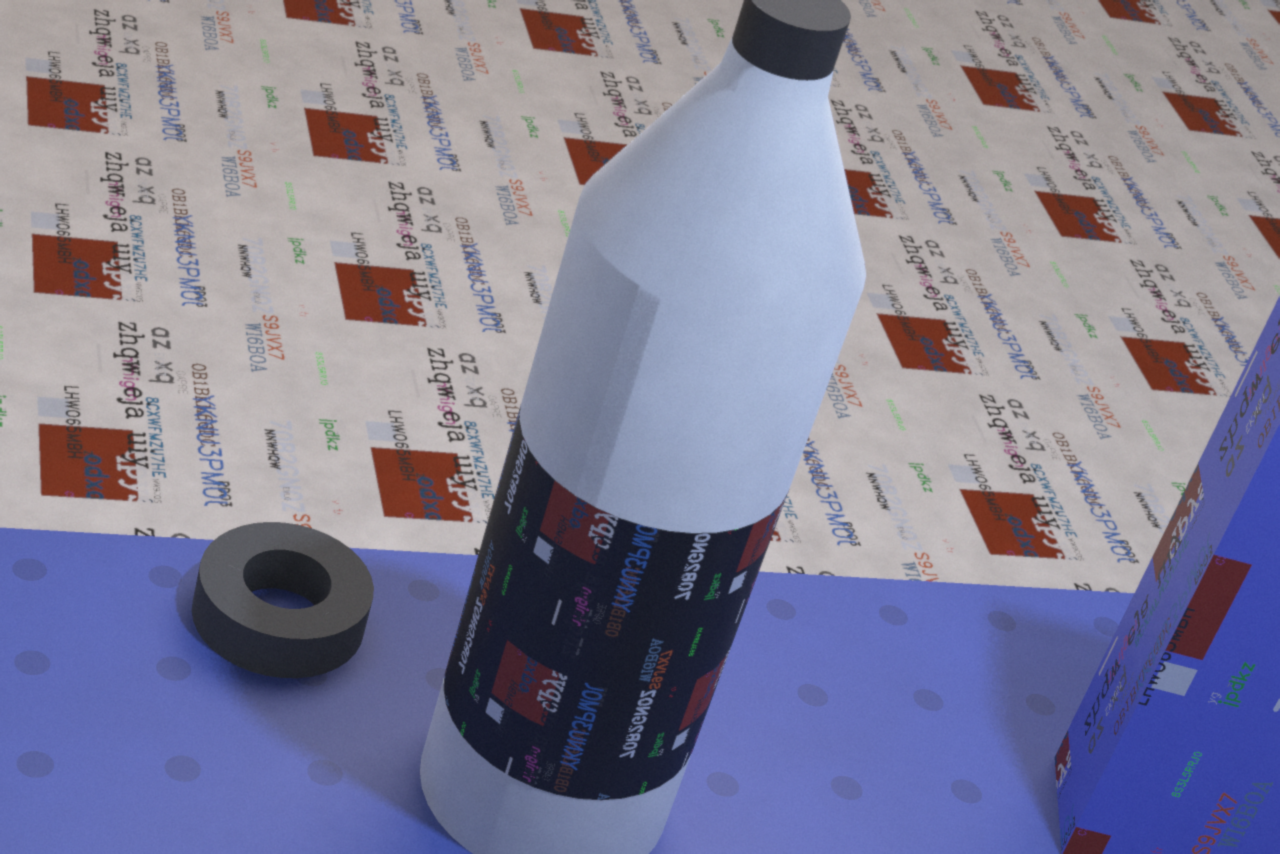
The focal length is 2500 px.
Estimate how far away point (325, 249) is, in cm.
274.3
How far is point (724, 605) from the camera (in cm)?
78.0
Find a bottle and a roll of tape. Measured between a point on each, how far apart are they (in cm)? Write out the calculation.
Bottle: pixel (652, 453), depth ≈ 73.1 cm
Roll of tape: pixel (275, 628), depth ≈ 87.2 cm
Offset in the image plane ≈ 14.5 cm
Depth offset = 87.2 - 73.1 = 14.1 cm
Straight-line distance = √(offset in the image plane² + depth offset²) = √(14.5² + 14.1²) = 20.2 cm
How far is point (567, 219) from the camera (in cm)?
292.2
